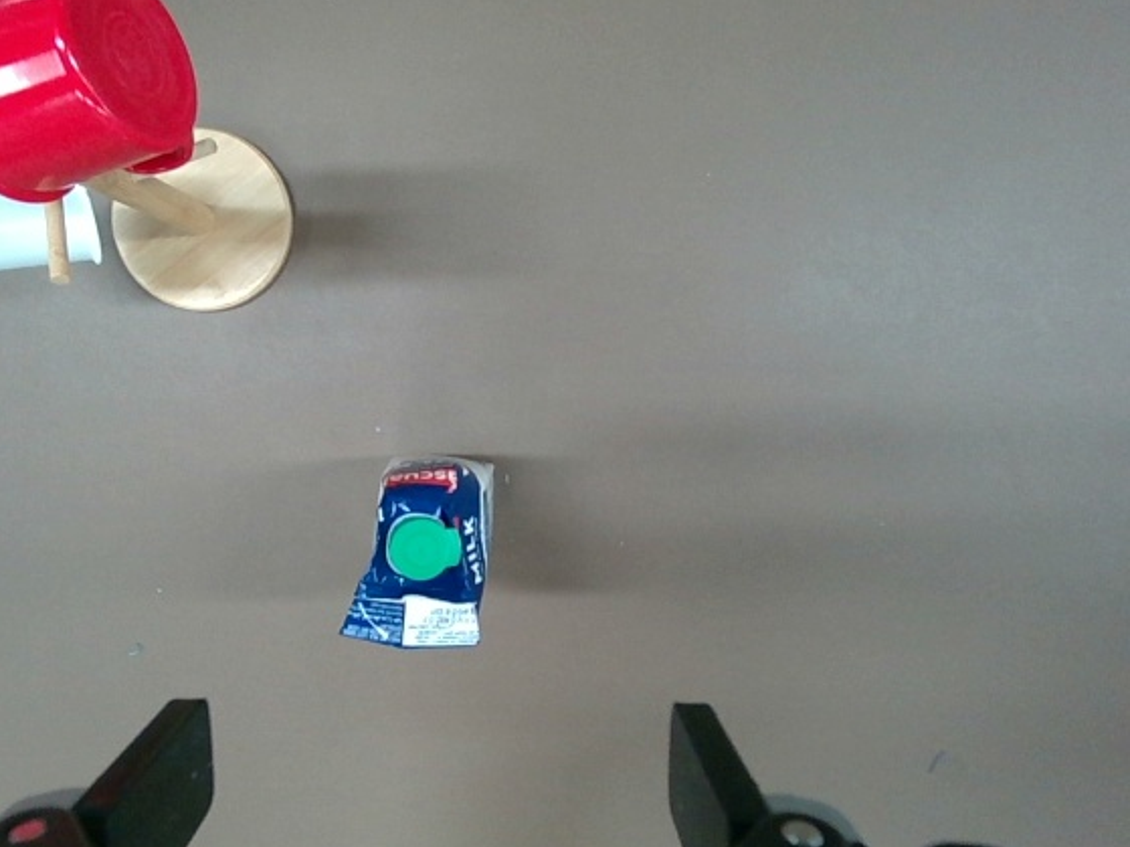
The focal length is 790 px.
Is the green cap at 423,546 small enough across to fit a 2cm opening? Nope
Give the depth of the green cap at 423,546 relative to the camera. 15.2in
